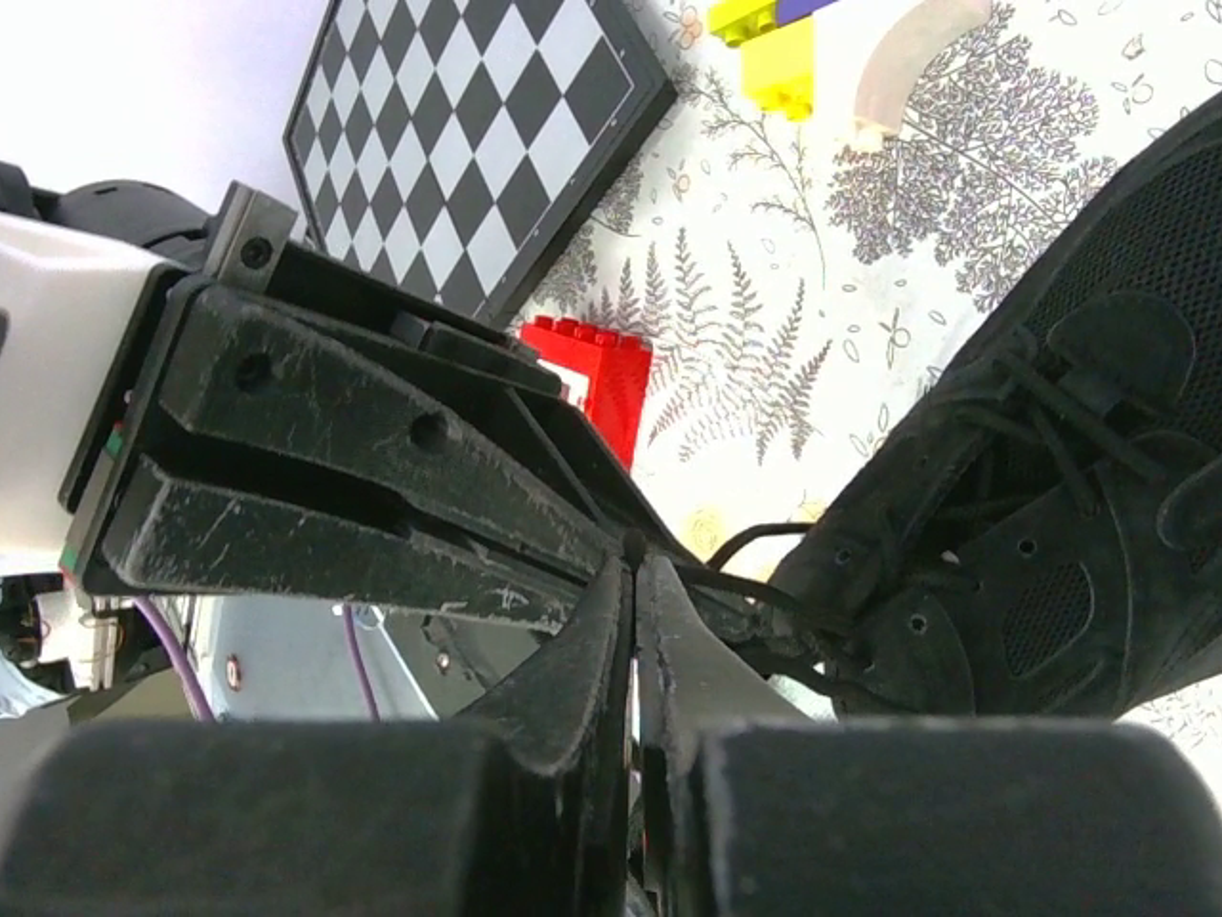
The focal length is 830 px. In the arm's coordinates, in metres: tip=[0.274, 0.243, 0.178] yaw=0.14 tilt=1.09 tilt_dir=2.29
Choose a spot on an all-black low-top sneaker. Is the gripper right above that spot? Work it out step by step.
All-black low-top sneaker: pixel (1159, 469)
Going straight down, the gripper lands at: (870, 533)
Error right in the picture ≈ 0.057 m
Error up in the picture ≈ 0.016 m
Picture right, in the arm's axes = (cos(yaw), sin(yaw)) = (cos(0.14), sin(0.14)) = (0.990, 0.140)
Picture up, in the arm's axes = (-sin(yaw), cos(yaw)) = (-0.140, 0.990)
Move = error right × picture right + error up × picture up = 0.057 × (0.990, 0.140) + 0.016 × (-0.140, 0.990) = (0.054, 0.024) m
Goal = tip + move = (0.274, 0.243) + (0.054, 0.024) = (0.328, 0.267) m
Distance to move = √(0.054² + 0.024²) = 0.059 m
Lined up (within 0.02 m)? 0.059 ≥ 0.02, so no
